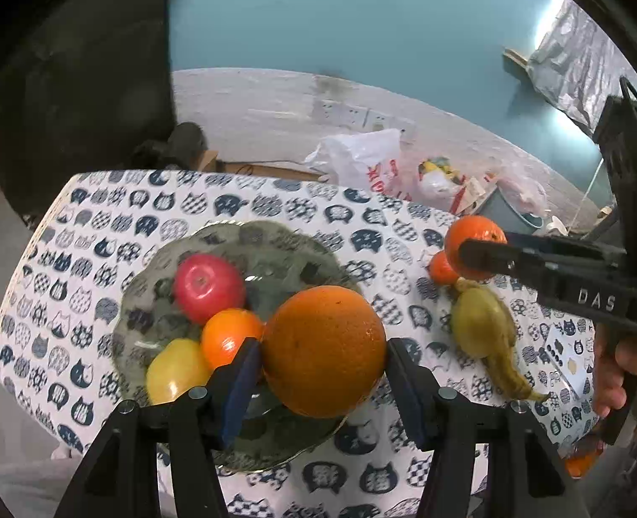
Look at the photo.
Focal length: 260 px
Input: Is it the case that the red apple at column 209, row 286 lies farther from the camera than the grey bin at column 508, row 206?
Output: No.
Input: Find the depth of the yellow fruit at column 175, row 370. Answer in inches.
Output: 6.6 in.
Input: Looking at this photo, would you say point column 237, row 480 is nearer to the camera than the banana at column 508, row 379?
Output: Yes.
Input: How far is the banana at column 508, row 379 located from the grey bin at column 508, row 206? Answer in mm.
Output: 685 mm.
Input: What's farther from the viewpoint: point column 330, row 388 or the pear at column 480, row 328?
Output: The pear at column 480, row 328.
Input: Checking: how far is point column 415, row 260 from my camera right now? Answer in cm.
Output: 33.1 cm.
